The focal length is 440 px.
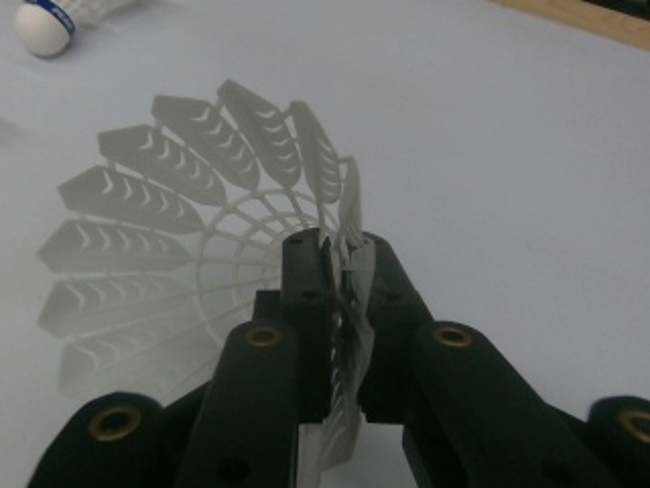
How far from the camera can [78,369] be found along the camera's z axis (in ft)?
0.446

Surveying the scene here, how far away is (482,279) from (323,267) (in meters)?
0.119

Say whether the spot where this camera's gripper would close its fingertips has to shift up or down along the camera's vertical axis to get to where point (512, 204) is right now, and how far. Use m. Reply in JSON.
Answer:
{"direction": "up", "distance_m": 0.026}

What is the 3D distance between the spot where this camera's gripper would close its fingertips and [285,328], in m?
0.039

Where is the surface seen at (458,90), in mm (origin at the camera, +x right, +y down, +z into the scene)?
(78, -91, 268)

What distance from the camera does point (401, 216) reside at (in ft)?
0.681

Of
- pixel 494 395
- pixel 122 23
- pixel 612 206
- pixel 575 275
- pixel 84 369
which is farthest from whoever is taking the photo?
pixel 122 23

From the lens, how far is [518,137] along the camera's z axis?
252 millimetres

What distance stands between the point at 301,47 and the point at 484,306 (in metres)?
0.184

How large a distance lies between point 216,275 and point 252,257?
0.017 meters

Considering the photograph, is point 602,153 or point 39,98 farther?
point 602,153

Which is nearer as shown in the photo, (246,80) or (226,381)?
(226,381)

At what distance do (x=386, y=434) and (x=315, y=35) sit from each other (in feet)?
0.767

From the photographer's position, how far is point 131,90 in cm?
22.4

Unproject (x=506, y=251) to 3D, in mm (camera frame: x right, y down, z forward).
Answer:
(81, 3, 206)

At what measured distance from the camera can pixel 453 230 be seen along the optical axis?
0.681 feet

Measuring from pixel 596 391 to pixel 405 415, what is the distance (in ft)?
0.443

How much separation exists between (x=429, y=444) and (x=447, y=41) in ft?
0.946

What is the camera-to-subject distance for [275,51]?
0.856 feet

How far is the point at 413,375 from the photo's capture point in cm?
7.1

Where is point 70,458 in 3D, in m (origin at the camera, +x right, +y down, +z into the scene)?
(-0.030, 0.026, 0.050)

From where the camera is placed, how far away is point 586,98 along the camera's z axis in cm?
28.3

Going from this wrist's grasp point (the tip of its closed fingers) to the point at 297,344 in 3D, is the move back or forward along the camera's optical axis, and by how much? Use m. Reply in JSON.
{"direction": "back", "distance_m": 0.042}

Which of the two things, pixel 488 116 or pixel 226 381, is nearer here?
pixel 226 381

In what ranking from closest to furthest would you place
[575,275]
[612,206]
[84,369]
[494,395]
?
[494,395] → [84,369] → [575,275] → [612,206]

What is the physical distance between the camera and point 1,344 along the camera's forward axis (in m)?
0.144

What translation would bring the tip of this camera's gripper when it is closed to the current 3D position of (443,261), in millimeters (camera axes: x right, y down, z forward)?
(52, 1, 85)
